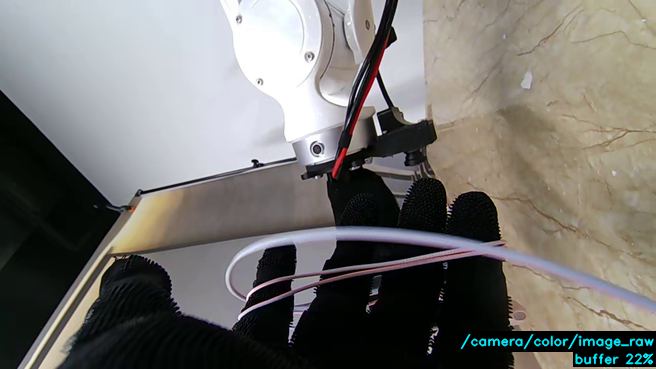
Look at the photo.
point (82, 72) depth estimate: 1501 mm.
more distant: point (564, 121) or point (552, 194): Point (552, 194).
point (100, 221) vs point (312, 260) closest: Point (312, 260).
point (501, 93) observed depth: 392 mm.
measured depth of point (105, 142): 1808 mm.
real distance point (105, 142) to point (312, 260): 1806 mm.
